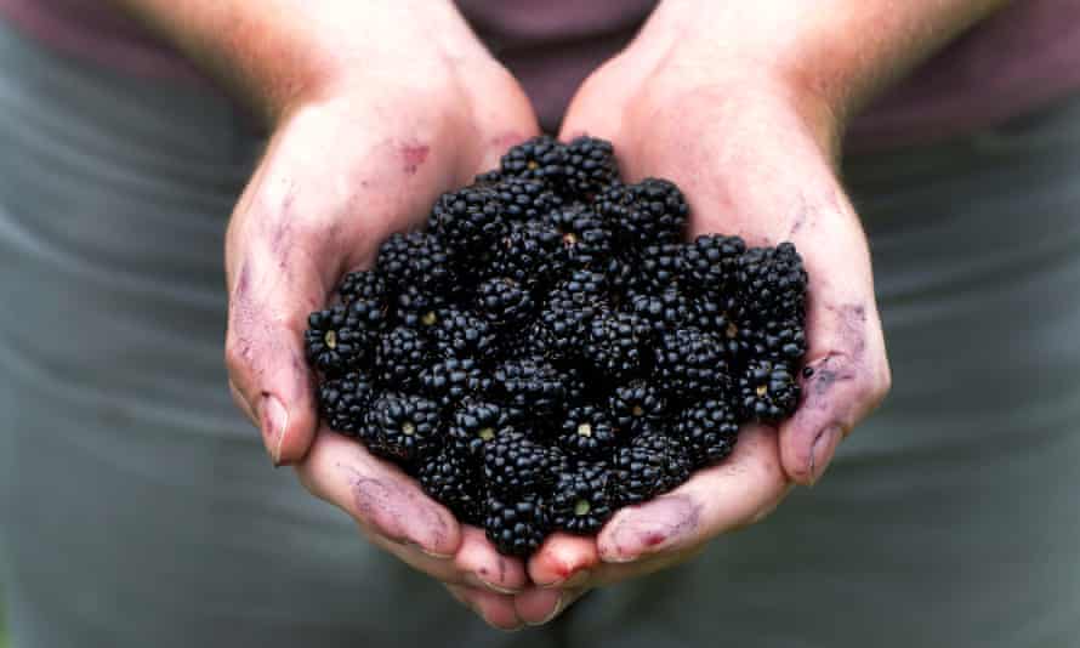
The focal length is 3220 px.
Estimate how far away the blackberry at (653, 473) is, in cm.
85.1
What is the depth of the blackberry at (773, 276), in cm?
86.2
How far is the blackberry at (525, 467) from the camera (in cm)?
84.5
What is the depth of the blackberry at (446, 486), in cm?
85.4
